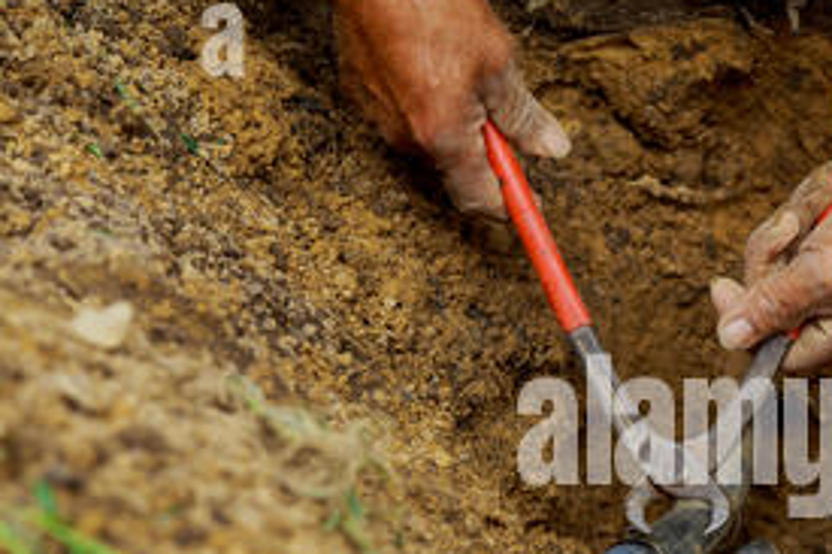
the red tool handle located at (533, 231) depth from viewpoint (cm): 89.4
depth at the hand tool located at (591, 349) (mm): 879
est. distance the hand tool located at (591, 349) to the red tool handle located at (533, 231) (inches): 2.5
